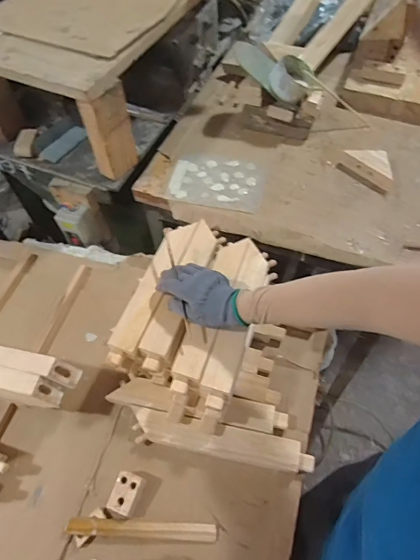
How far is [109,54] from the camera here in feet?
2.297

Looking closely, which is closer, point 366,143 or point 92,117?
point 92,117

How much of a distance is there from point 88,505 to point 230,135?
754mm

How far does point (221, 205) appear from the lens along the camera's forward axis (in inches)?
30.98

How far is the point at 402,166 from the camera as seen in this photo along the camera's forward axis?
849 millimetres

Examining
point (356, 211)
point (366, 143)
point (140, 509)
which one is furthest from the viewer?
point (366, 143)

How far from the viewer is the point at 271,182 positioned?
0.814 metres

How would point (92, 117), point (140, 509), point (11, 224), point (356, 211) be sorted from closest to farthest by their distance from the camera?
point (140, 509)
point (92, 117)
point (356, 211)
point (11, 224)

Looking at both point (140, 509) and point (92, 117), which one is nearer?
point (140, 509)

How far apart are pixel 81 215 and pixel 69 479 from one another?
0.495m

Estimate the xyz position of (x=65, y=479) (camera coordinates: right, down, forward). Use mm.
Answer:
(-222, 306, 624)

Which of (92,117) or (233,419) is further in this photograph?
(92,117)

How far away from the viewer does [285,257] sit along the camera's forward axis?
0.796 m

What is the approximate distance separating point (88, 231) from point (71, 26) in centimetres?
38.7

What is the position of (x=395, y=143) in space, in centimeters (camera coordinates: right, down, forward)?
(40.5, -29.8, 88.4)

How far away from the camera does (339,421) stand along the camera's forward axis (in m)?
1.382

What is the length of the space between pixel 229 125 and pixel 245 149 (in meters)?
0.078

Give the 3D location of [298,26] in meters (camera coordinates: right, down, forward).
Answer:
(0.234, -0.673, 1.075)

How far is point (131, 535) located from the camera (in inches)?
22.91

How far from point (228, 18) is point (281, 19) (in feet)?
0.653

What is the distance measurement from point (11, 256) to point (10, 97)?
13.26 inches

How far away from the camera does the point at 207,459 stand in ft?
2.089

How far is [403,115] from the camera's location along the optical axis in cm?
92.3
